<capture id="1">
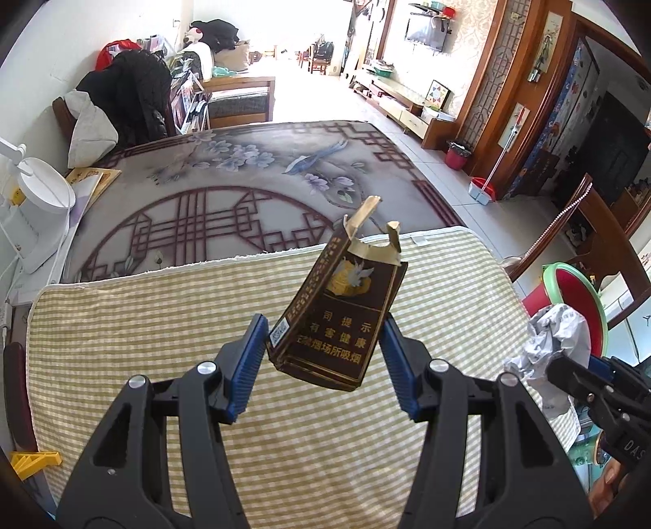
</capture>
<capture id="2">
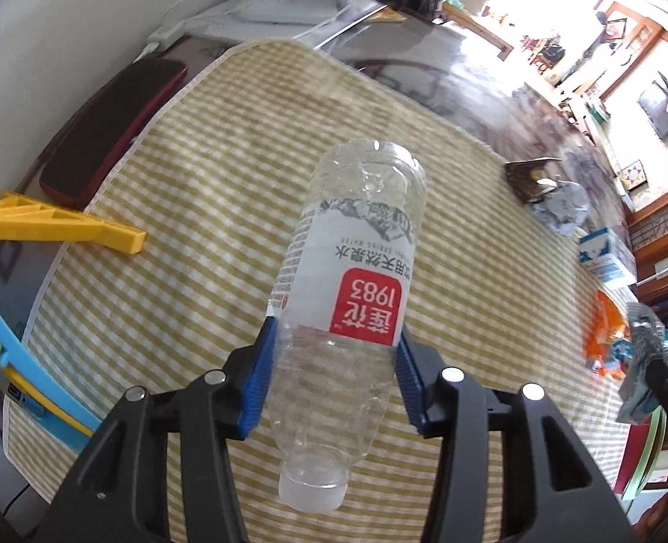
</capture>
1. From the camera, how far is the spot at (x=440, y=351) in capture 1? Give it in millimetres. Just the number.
254
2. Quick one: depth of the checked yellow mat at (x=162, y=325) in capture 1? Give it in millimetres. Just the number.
226
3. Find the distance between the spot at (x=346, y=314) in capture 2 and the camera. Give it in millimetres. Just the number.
96
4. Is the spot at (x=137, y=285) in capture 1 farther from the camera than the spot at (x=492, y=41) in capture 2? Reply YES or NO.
NO.
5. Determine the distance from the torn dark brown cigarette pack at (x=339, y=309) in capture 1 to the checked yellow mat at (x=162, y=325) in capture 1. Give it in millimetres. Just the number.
224
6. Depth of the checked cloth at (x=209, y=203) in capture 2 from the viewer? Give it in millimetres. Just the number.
165
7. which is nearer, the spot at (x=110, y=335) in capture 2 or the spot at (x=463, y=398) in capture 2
spot at (x=463, y=398) in capture 2
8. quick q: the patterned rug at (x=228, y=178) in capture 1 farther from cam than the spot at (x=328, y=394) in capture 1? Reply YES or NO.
YES.
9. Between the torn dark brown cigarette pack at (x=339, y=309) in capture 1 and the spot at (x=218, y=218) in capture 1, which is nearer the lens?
torn dark brown cigarette pack at (x=339, y=309) in capture 1
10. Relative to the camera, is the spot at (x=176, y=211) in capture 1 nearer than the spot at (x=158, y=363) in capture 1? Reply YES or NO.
NO.
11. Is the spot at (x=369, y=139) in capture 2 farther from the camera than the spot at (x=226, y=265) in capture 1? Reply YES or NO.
NO.
